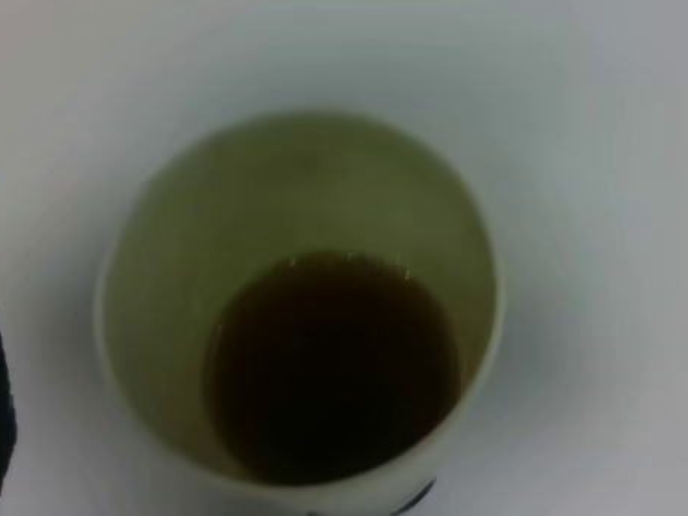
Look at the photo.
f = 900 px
Query: Give the straight-line distance between the beverage near x=332, y=361 and the tool tip. Use mm.
Result: 119 mm
